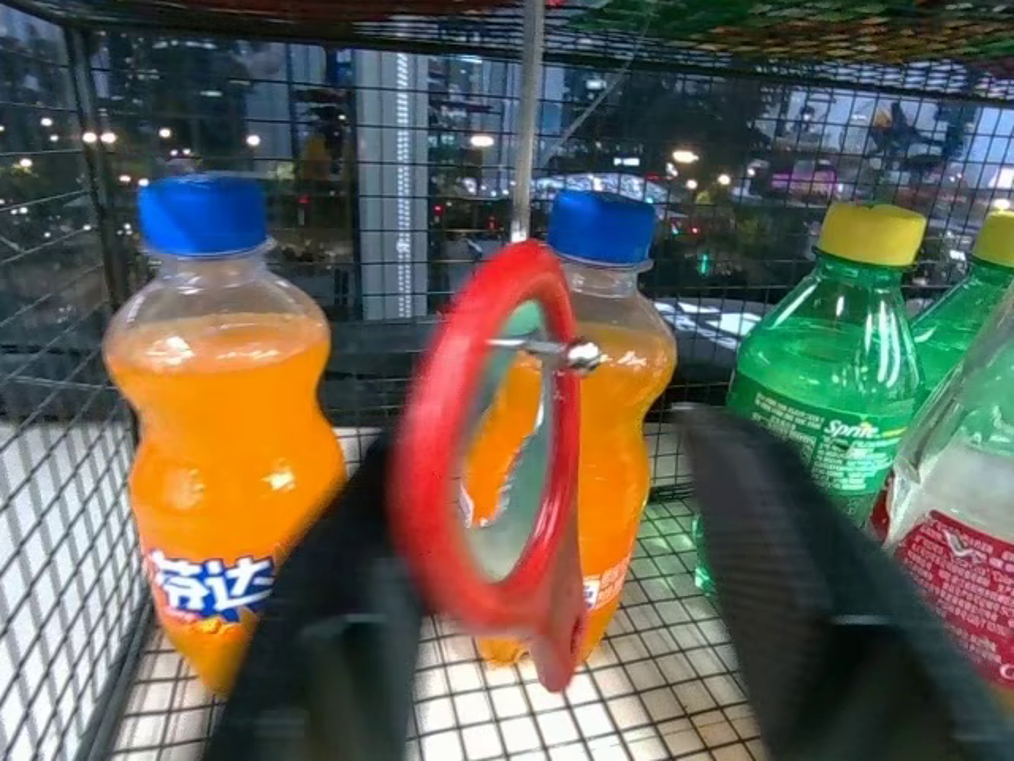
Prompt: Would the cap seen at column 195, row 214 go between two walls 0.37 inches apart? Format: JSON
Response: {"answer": false}

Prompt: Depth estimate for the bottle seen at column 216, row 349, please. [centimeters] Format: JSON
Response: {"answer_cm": 15.0}

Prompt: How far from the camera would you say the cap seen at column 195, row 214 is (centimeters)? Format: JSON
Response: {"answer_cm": 14.9}

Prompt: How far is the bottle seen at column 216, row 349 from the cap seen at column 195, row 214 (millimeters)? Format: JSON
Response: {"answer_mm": 33}

